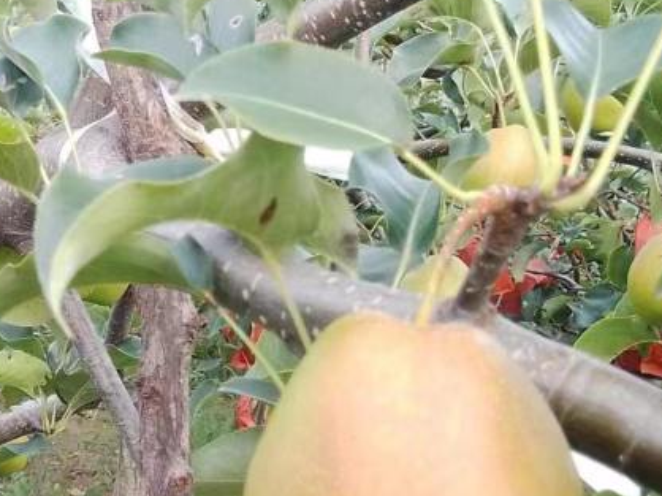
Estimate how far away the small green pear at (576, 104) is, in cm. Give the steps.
Endpoints: (560, 97), (620, 119)
True span ≈ 5.5 cm
Span in pixels = sqrt((620 - 560)^2 + (119 - 97)^2) = 64 px
Focal length ≈ 1130 px
Distance = focal length * true span / span in pixels = 1130 * 5.5 / 64 = 97.1 cm
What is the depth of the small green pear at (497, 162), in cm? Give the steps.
Endpoints: (465, 177), (537, 177)
True span ≈ 5.0 cm
Span in pixels = 537 - 465 = 72 px
Distance = focal length * true span / span in pixels = 1130 * 5.0 / 72 = 78.5 cm
